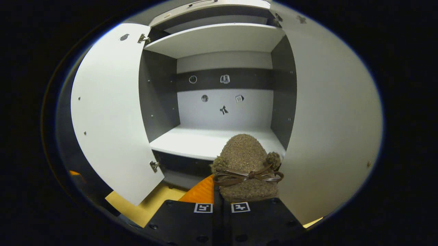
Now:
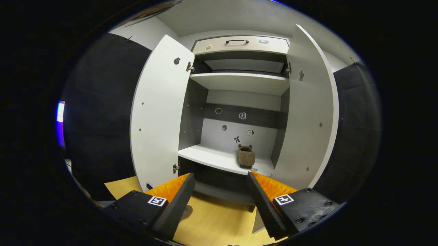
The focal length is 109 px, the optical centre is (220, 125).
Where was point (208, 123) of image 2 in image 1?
[184, 97]
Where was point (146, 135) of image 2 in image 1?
[96, 137]
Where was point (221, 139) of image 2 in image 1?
[204, 114]
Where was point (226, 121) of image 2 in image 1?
[205, 90]
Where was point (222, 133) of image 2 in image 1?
[204, 106]
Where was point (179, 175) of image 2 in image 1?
[164, 172]
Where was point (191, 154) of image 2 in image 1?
[168, 145]
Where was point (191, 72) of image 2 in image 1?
[146, 43]
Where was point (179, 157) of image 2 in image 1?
[154, 151]
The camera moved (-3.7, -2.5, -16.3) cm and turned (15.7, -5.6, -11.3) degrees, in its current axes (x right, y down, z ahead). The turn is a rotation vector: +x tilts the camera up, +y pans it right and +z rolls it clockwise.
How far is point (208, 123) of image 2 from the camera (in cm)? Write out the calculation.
Same point in image 1: (184, 97)
Lens distortion: too large to triangulate
Estimated depth ≈ 77.5 cm
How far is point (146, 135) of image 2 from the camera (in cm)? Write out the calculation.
Same point in image 1: (96, 137)
Lens distortion: too large to triangulate
Estimated depth ≈ 32.5 cm
